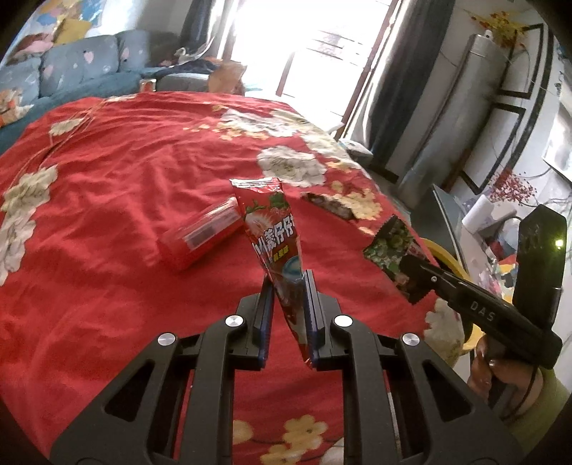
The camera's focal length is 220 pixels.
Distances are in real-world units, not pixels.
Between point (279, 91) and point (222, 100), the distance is 196.9 cm.
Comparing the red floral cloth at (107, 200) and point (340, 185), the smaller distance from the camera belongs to the red floral cloth at (107, 200).
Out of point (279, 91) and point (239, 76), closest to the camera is point (239, 76).
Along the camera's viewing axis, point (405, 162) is 186.2 cm out.
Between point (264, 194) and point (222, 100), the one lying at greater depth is point (222, 100).
